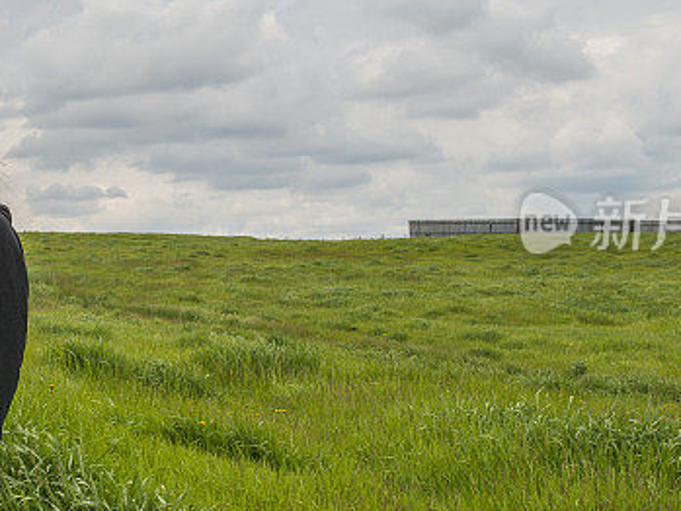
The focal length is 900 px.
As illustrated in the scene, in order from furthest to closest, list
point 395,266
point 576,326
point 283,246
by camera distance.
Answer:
point 283,246 → point 395,266 → point 576,326

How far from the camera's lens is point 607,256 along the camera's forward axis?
4220cm

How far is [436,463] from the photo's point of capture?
8.37 metres

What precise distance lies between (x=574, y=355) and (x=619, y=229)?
3728 centimetres

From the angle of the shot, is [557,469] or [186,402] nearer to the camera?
[557,469]

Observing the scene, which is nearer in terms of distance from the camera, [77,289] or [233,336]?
[233,336]

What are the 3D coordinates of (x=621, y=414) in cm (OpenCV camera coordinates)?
(291, 168, 1040)

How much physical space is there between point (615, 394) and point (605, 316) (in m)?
10.4

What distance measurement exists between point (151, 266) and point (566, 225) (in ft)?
111

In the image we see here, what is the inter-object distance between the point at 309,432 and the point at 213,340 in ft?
14.4

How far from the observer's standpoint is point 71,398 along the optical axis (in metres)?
7.92

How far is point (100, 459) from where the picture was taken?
6.24 m

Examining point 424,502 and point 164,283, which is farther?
point 164,283

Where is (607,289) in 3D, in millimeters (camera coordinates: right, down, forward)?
(8006, 1025, 29861)

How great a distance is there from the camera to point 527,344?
1901cm

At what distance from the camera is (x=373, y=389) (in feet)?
38.2

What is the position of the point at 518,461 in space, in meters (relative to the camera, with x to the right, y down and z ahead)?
(1.49, 1.79, 8.36)

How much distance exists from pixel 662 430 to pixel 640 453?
0.51m

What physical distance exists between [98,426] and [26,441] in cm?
148

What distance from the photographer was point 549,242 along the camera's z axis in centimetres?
4873

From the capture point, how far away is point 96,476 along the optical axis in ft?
18.3

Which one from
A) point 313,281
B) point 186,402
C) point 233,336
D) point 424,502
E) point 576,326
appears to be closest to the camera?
point 424,502

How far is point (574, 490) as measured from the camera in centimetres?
759
